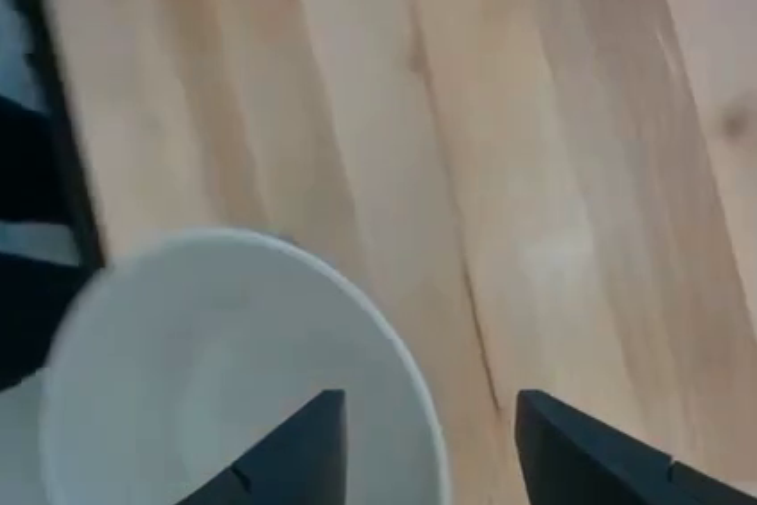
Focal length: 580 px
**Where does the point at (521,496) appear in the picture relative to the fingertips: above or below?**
The point at (521,496) appears below the fingertips in the picture.

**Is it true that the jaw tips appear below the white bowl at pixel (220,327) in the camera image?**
Yes.

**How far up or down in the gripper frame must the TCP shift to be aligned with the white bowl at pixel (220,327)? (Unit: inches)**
The up/down offset of the white bowl at pixel (220,327) from the tool axis, in the gripper's own frame, is 1.8 inches down.

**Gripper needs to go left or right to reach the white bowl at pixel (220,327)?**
Measured against the claw, the white bowl at pixel (220,327) lies left.

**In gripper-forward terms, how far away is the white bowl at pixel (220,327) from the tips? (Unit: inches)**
The forward distance from the fingertips along the gripper's pointing direction to the white bowl at pixel (220,327) is 6.1 inches.

